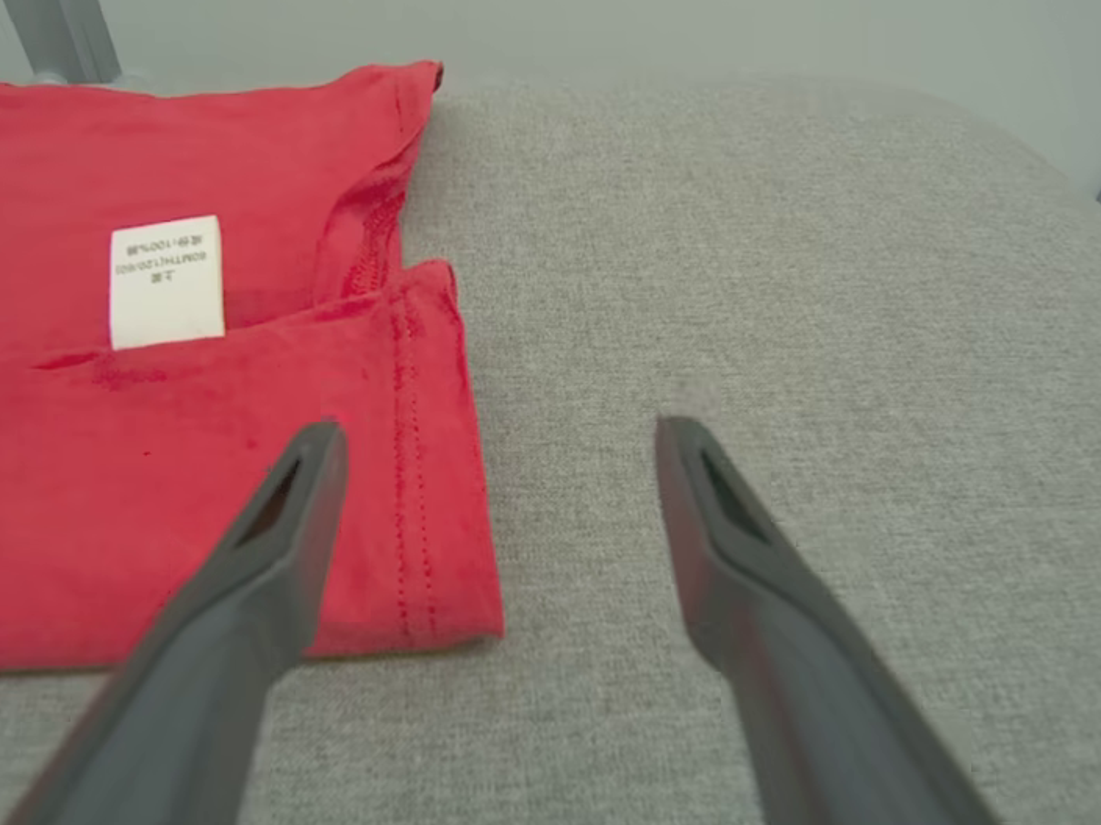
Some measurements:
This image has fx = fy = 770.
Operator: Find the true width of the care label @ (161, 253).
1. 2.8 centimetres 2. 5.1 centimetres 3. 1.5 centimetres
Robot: 1. 2.8 centimetres
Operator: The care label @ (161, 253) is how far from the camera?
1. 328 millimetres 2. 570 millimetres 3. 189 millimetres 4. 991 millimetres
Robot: 3. 189 millimetres
